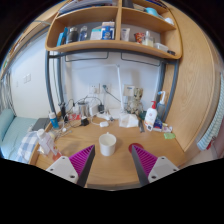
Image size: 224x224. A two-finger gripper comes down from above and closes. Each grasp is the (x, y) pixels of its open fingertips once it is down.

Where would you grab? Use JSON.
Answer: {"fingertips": [[97, 143], [117, 143]]}

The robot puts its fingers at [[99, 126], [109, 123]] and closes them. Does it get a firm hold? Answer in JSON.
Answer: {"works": true}

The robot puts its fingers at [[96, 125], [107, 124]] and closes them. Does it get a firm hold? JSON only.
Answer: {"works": false, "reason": "finger_hits_object"}

